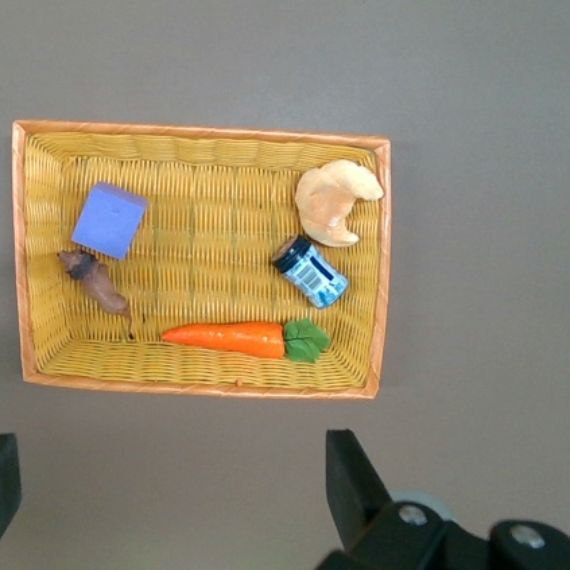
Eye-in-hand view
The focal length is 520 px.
With the gripper as reference, the purple cube sits to the left.
For alignment with the blue-labelled can, the direction of travel is right.
Looking down the gripper's axis, the fingertips are behind the purple cube by 38.8 centimeters.
In image space, the end effector points at the purple cube after moving up.
The gripper's remaining advance to be level with the blue-labelled can is 40.4 centimeters.
